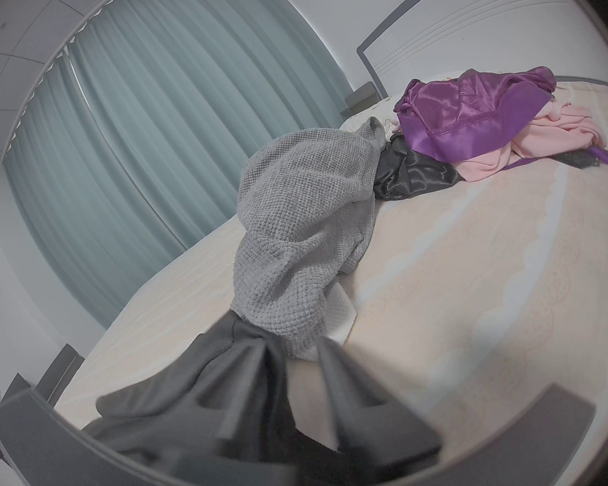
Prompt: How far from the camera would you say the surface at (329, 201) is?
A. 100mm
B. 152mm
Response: B. 152mm

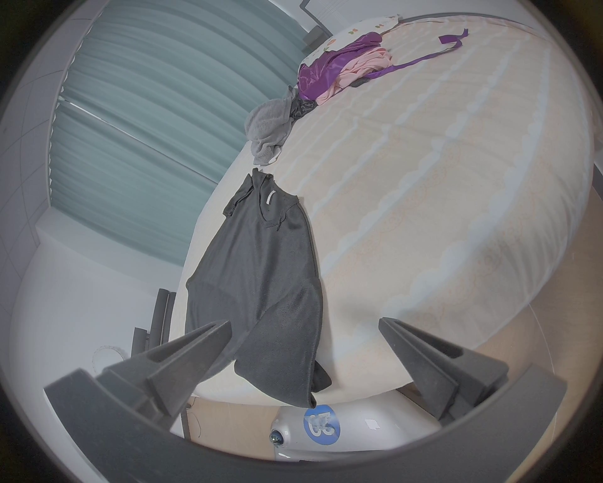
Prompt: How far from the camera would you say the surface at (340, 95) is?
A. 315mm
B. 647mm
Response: A. 315mm

